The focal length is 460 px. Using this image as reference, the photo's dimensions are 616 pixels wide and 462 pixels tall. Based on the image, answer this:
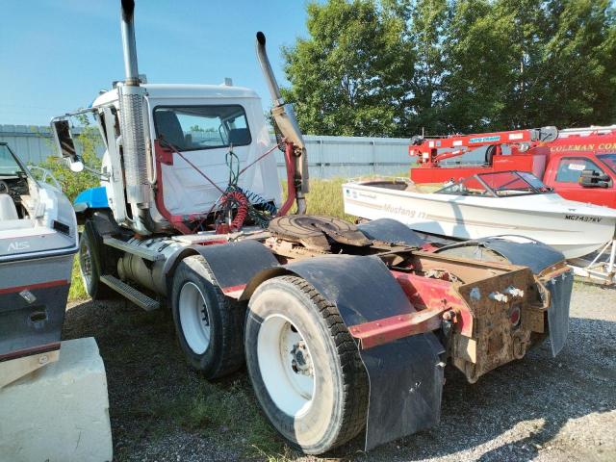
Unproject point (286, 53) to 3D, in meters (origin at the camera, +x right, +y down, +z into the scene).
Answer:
(-1.29, -10.61, 27.56)

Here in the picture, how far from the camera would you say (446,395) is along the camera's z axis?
332 cm

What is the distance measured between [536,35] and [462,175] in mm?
26606

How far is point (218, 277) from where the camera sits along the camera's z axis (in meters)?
3.32

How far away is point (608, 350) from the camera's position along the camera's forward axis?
4.14 meters

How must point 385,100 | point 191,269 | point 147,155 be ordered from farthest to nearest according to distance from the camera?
1. point 385,100
2. point 147,155
3. point 191,269

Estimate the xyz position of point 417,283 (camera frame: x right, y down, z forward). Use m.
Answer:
(0.68, 0.33, 2.86)

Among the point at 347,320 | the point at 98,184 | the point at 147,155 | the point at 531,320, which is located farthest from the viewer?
the point at 98,184

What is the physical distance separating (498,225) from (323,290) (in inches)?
222

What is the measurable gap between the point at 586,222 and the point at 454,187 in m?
2.18

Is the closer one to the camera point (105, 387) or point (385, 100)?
point (105, 387)

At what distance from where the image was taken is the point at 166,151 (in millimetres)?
4754

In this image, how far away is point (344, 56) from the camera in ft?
83.5

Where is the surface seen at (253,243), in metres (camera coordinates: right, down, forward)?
(-0.44, 0.11, 3.74)

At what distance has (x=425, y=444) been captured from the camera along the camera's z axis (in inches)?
109

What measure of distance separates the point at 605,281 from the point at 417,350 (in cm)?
498

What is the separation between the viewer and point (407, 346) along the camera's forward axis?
8.09 feet

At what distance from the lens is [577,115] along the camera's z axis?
31.6 meters

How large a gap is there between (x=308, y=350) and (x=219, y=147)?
3293 mm

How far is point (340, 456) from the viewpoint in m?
2.67

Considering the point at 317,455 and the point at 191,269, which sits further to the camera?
the point at 191,269

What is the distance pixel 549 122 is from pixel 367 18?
15256 mm
